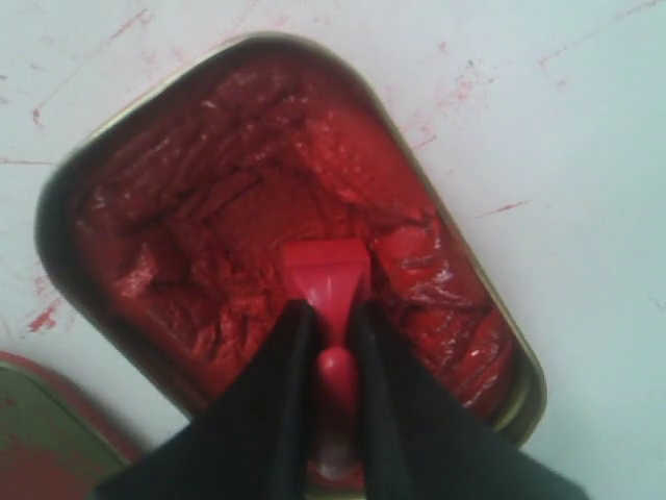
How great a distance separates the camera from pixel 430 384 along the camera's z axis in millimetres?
83

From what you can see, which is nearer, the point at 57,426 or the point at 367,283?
the point at 367,283

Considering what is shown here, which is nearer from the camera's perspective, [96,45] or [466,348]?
[96,45]

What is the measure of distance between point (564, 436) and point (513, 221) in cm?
8.0

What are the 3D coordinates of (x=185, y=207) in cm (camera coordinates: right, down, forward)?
(-3.4, -0.5, 11.9)

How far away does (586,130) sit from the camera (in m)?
0.13

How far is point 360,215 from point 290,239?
0.062ft

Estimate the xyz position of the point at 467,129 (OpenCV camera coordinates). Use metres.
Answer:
(0.034, -0.025, 0.128)

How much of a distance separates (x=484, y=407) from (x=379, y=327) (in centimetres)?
5.6

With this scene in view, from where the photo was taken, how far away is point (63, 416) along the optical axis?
0.474 ft

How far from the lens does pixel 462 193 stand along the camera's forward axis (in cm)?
13.4

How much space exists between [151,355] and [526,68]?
0.369 feet

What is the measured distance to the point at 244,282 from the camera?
130mm

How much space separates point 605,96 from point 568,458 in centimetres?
11.7

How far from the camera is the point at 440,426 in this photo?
0.07 m

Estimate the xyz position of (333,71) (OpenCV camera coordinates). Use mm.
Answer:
(0, -32, 106)

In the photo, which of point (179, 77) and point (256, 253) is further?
point (256, 253)

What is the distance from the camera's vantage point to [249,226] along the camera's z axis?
12.5 centimetres

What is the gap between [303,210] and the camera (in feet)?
0.41

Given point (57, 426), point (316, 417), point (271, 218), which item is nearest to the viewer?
point (316, 417)

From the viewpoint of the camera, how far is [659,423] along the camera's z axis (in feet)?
0.55

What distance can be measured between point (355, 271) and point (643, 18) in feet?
0.30

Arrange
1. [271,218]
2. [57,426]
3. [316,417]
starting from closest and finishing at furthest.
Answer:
[316,417], [271,218], [57,426]
